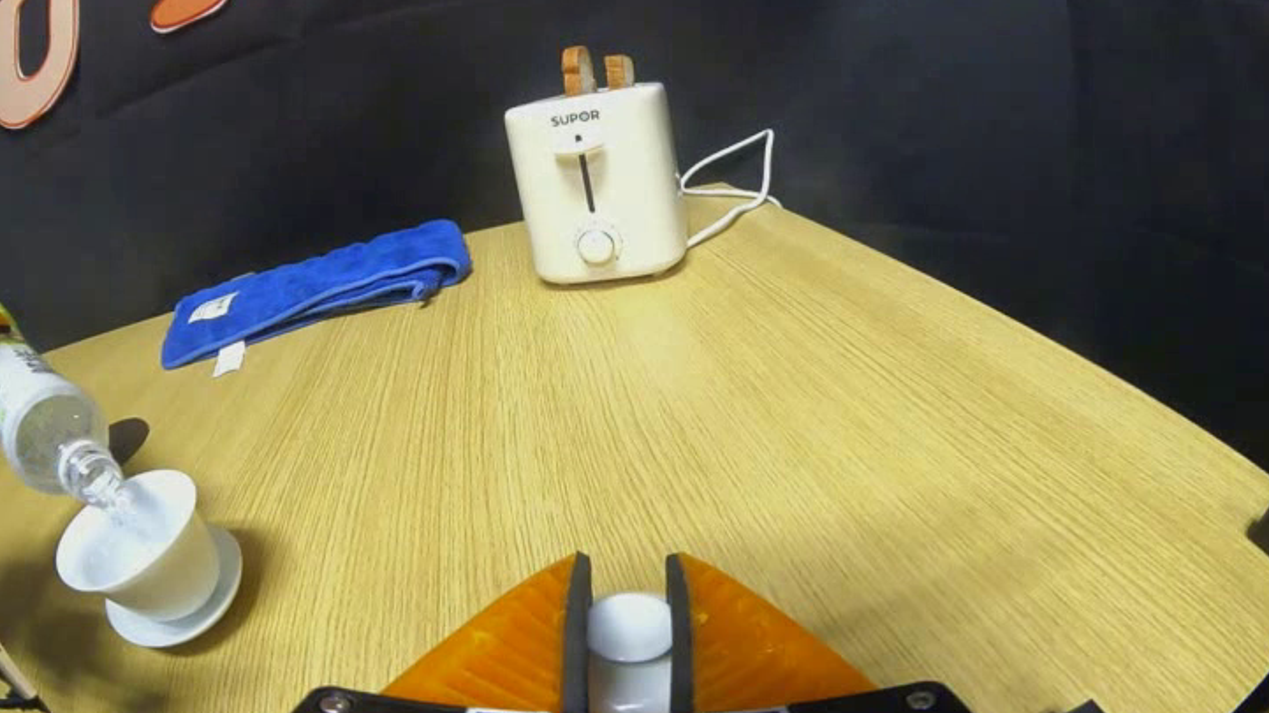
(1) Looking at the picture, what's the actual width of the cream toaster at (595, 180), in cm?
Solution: 12.9
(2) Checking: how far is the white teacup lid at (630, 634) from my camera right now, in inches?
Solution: 4.3
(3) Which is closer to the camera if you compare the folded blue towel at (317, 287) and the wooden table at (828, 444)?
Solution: wooden table
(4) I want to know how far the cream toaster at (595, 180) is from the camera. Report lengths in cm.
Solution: 42.0
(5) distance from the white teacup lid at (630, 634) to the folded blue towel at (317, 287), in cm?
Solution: 51.1
